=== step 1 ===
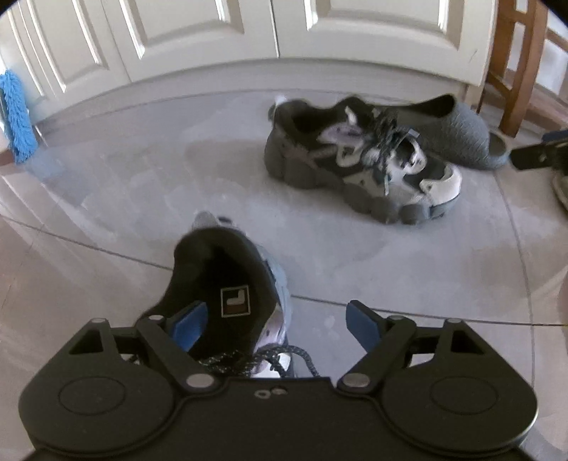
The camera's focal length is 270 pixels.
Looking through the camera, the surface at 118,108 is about 59.4 cm away.
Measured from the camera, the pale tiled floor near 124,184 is 41.7 cm away.
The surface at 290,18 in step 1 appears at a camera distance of 34.6 cm.
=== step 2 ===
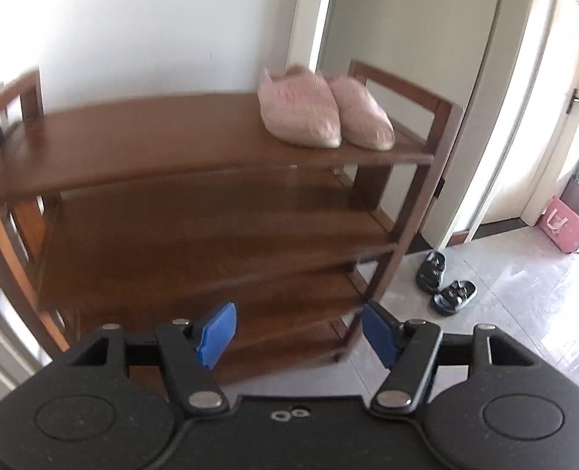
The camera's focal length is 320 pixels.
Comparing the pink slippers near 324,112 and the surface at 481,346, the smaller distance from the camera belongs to the surface at 481,346.
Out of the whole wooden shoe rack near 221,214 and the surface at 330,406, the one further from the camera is the whole wooden shoe rack near 221,214.
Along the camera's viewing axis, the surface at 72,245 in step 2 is 49.7 cm out.
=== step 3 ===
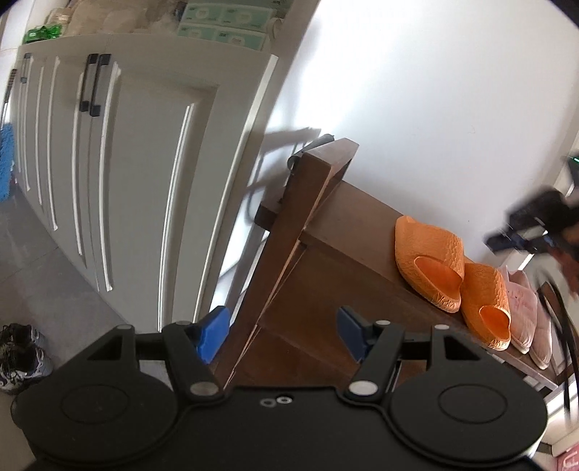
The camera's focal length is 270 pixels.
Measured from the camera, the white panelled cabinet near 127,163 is 44.4 cm away.
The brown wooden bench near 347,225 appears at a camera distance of 44.0 cm.
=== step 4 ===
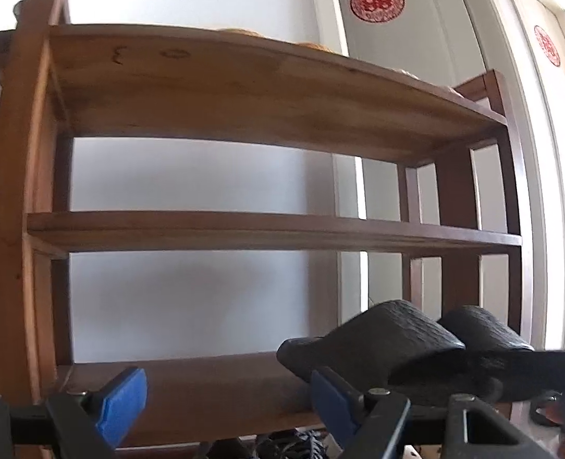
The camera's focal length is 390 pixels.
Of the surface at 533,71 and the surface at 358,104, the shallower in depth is the surface at 358,104.
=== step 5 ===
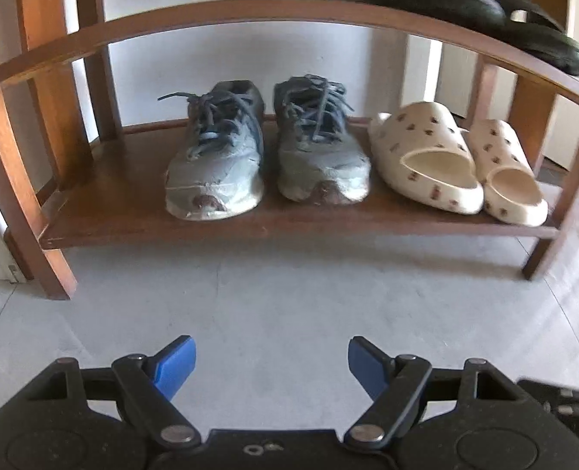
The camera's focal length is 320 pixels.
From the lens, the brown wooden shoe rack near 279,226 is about 31.2 cm away.
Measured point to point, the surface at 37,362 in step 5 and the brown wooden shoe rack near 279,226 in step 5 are 31.4 cm apart.
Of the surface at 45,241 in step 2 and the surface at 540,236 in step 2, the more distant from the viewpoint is the surface at 540,236 in step 2.
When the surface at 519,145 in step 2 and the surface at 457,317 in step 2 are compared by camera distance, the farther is the surface at 519,145 in step 2.
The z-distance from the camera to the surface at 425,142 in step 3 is 61.8 cm.
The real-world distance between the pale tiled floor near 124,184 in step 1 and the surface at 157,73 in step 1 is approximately 30.0 cm.
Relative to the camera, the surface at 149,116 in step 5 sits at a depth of 61.4 cm.
